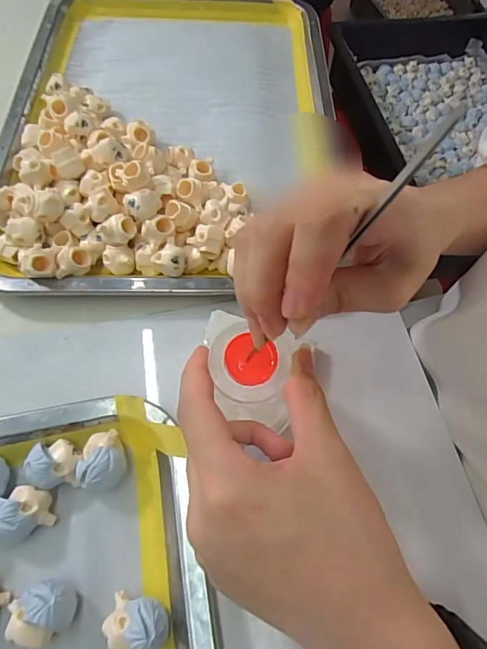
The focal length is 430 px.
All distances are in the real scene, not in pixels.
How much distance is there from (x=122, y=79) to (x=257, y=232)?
0.318 m

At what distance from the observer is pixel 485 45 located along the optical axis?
2.193ft

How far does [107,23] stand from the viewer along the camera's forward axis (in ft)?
1.393

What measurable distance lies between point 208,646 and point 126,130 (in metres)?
0.336

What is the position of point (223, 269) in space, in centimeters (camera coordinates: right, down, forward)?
(-1.4, -3.9, 29.5)

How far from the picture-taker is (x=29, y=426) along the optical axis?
0.245m

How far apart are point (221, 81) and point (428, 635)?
40.2cm

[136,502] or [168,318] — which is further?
[168,318]

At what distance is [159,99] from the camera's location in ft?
1.215

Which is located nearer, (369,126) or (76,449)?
(76,449)

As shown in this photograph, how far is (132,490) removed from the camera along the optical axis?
0.248m

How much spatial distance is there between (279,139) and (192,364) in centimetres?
22.9

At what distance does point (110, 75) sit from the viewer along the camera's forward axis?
38.7 cm

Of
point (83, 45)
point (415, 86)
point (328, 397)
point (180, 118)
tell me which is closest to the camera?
point (328, 397)

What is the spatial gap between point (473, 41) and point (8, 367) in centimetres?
82.6

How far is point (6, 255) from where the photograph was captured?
29.1 centimetres

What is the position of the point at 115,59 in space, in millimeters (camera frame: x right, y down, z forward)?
(-125, -259, 400)

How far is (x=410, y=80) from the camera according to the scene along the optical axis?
0.672 m

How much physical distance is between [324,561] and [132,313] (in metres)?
0.193

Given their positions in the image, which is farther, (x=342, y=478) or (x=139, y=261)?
(x=139, y=261)

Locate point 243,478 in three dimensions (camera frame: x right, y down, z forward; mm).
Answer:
(0, 55, 165)

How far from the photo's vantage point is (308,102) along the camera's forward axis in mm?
362

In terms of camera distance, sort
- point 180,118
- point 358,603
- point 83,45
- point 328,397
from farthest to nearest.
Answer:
1. point 83,45
2. point 180,118
3. point 328,397
4. point 358,603
